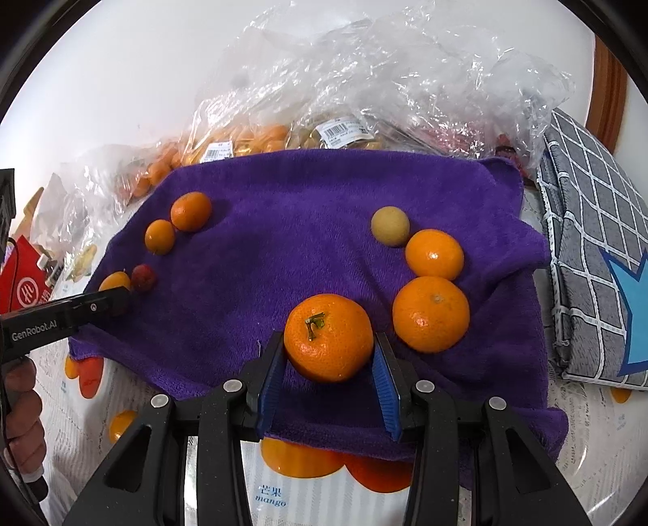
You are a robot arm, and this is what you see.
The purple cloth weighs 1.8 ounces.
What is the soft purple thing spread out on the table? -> A purple towel
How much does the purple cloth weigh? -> The purple cloth weighs 1.8 ounces.
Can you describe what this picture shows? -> A black gripper reaches toward several orange fruits and a few smaller round ones on a purple towel, with plastic bags of fruit behind it and a grey patterned cloth item on the right.
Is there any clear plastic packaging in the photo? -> Yes, there are clear plastic bags behind the towel.
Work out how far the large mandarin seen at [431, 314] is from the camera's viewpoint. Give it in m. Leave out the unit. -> 0.108
